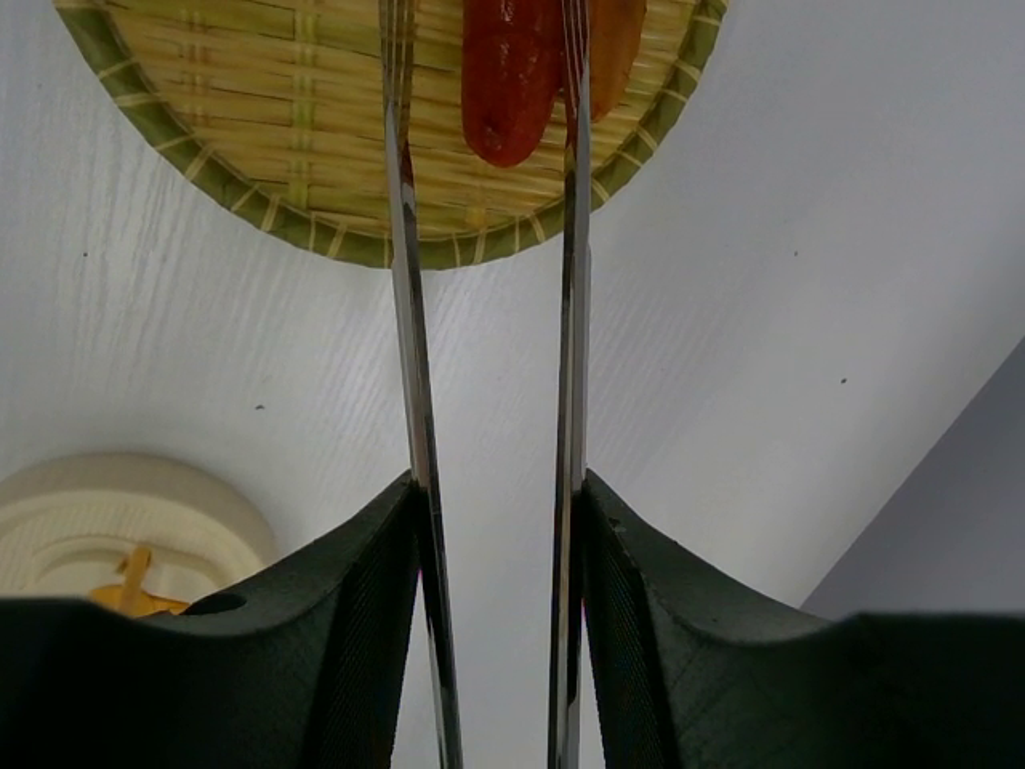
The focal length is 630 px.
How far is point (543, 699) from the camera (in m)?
0.36
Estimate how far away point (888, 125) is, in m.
0.23
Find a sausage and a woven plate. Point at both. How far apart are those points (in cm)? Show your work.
Sausage: pixel (510, 36), depth ~ 16.0 cm
Woven plate: pixel (253, 95), depth ~ 17.1 cm
Offset across the image ~ 7.1 cm
Depth offset = 17.1 - 16.0 = 1.1 cm
Total distance = sqrt(offset across the image**2 + depth offset**2) = sqrt(7.1**2 + 1.1**2) = 7.2 cm
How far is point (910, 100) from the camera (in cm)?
23.0
